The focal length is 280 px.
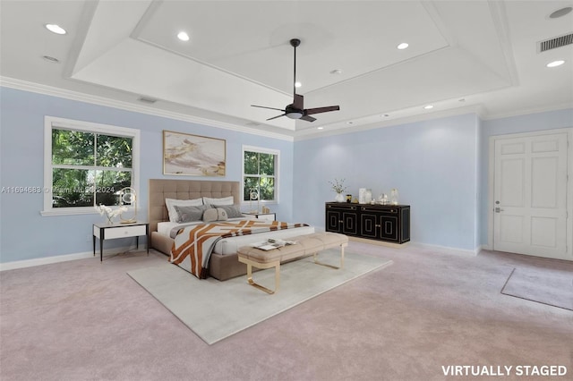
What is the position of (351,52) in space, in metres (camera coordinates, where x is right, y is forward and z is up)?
(0.79, 3.36, 1.68)

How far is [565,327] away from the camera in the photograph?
245cm

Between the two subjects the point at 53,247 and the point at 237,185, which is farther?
the point at 237,185

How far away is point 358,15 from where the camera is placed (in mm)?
2637

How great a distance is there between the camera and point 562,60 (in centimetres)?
326

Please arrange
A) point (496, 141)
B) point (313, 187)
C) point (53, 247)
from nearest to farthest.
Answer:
point (53, 247), point (496, 141), point (313, 187)

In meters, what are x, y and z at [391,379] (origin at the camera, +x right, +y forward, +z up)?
(0.67, 1.78, -1.21)

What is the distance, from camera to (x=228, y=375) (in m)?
1.80

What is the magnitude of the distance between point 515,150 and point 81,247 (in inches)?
306

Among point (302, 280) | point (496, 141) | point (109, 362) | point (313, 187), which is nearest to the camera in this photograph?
point (109, 362)

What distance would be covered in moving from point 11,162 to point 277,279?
410cm

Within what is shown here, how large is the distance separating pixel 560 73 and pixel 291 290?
442cm

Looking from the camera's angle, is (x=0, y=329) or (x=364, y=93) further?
(x=364, y=93)

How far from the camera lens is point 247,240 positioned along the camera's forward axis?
379 cm

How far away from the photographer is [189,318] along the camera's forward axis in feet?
8.21

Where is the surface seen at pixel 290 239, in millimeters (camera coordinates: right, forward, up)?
(57, 3941, -693)

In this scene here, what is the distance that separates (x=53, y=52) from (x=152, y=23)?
1.31 metres

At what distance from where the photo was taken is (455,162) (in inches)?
206

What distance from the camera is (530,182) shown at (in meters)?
5.00

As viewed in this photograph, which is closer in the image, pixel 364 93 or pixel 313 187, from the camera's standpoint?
pixel 364 93

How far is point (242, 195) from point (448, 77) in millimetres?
4730

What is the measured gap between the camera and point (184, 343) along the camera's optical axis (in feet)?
7.04

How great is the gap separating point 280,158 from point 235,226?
142 inches
